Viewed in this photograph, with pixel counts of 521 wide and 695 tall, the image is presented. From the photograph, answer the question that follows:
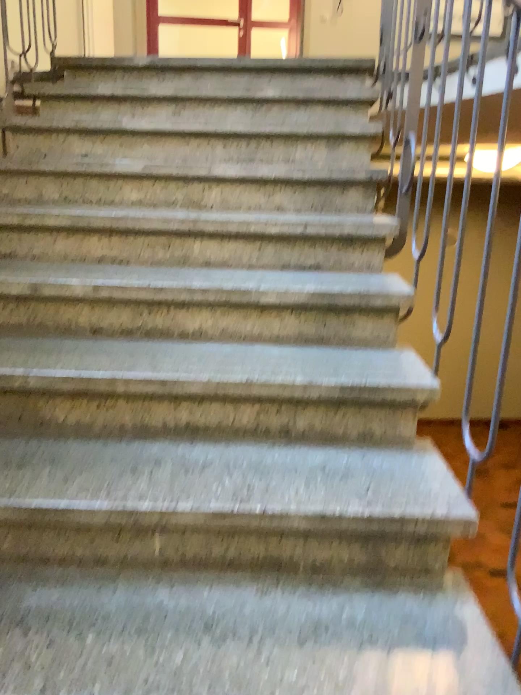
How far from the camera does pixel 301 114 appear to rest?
254 cm

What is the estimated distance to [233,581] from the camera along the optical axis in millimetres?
1212

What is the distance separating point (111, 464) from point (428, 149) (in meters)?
1.15

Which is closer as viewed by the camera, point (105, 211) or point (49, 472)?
point (49, 472)

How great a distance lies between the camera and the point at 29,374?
147 centimetres

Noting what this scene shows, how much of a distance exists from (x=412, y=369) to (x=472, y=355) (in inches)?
12.7

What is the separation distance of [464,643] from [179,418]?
2.55 ft

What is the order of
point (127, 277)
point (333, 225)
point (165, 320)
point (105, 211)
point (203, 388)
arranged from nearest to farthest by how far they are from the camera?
point (203, 388) → point (165, 320) → point (127, 277) → point (333, 225) → point (105, 211)

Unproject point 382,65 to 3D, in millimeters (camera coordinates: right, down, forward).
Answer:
(461, -1027, 2158)

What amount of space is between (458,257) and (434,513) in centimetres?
67

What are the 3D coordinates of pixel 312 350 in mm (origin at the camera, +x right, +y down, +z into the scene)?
(148, 29, 1620)

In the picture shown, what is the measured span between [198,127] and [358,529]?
1.96 meters

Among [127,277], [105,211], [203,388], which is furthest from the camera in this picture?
[105,211]

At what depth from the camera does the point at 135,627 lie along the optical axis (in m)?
1.06

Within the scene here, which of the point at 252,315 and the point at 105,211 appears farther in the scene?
the point at 105,211

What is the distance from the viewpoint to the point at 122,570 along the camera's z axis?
1.23 metres

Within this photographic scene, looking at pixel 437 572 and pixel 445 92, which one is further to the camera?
pixel 445 92

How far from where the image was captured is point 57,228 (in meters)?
2.11

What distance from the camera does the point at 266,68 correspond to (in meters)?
2.64

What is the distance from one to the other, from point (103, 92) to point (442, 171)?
6.13 ft

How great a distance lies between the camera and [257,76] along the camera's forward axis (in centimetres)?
261

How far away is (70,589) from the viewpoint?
1.18 m

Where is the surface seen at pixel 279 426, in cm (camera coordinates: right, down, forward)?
(5, 21, 142)
